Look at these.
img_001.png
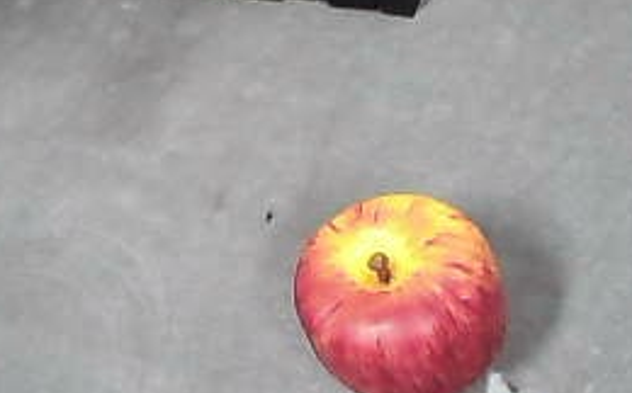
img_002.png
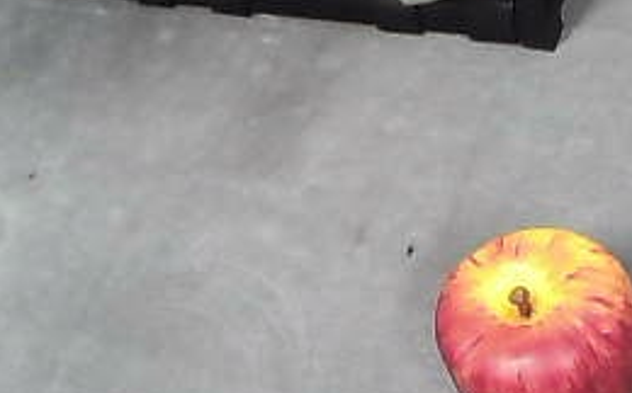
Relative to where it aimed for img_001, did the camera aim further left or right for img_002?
left

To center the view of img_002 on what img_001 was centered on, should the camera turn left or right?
right

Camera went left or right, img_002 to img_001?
right

